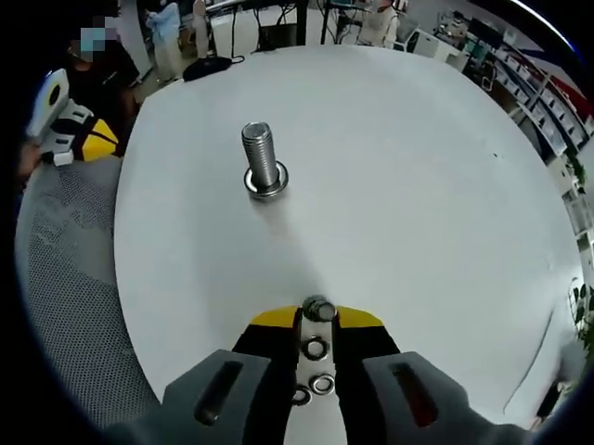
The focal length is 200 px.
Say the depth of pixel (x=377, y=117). About 220 millimeters.
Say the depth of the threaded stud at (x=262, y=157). About 123 millimeters.
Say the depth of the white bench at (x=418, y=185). About 177 millimeters.
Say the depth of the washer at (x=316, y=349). About 117 millimeters.
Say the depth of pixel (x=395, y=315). About 127 millimeters.
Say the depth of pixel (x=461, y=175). About 190 millimeters.
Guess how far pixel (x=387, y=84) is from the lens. About 272 millimeters.
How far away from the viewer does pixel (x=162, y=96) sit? About 260 millimeters.
